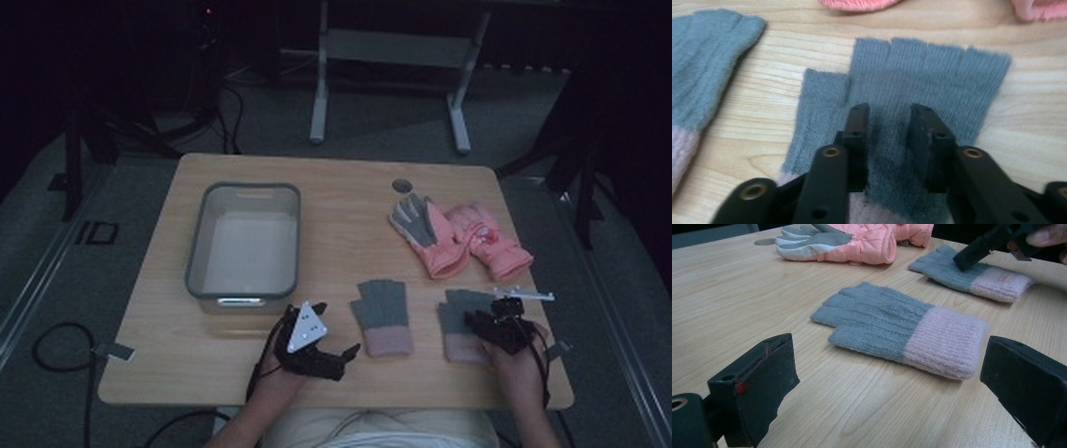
Tell me the distance from the viewpoint to the point at <849, 291>.
a: 23 centimetres
b: 50 centimetres
a: 23 centimetres
What distance is the point at <1059, 315> from the camera at?
a: 22 centimetres
b: 69 centimetres
c: 32 centimetres
d: 47 centimetres
a: 22 centimetres
Give me the depth of the puffy pink winter gloves near <857, 242>.
a: 48 centimetres
b: 19 centimetres
c: 30 centimetres
d: 12 centimetres
c: 30 centimetres
Can you tell if the point at <863, 305> is closer to the camera than the point at <730, 281>?
a: No
b: Yes
b: Yes
Estimate how far from the lens the point at <761, 241> is.
a: 41 centimetres
b: 68 centimetres
a: 41 centimetres
